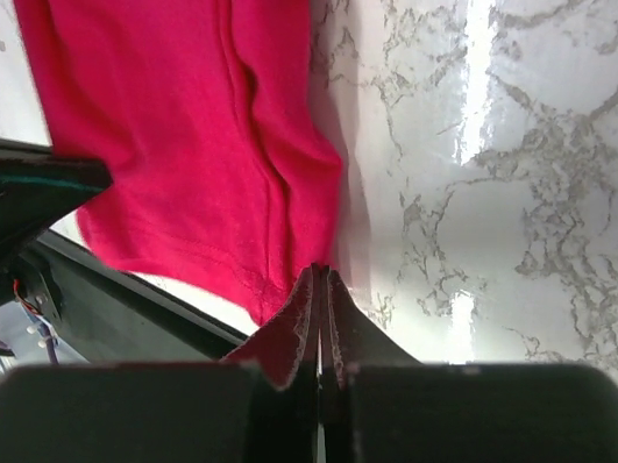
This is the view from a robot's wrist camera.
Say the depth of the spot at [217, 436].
Looks like 3.1cm.

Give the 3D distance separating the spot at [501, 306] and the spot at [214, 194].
Straight line: 11.1cm.

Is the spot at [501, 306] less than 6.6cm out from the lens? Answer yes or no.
no

